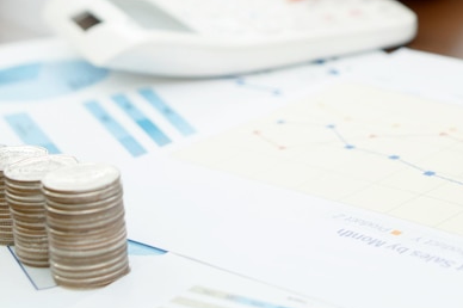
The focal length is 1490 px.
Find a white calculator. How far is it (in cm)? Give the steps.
Location: (226, 25)
Edges: (50, 25), (415, 22)
Size in the image = √((415 - 50)² + (25 - 22)²) = 365 px
Real size ≈ 16.3 cm
Depth = focal length · real size / size in the image = 1490 · 16.3 / 365 = 66.5 cm
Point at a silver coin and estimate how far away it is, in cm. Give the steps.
Location: (81, 178)
Edges: (42, 183), (118, 173)
Size in the image = √((118 - 42)² + (183 - 173)²) = 77 px
Real size ≈ 2.4 cm
Depth = focal length · real size / size in the image = 1490 · 2.4 / 77 = 46.4 cm
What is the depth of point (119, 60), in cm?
62.9
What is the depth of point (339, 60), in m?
0.665
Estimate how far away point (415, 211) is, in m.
0.518
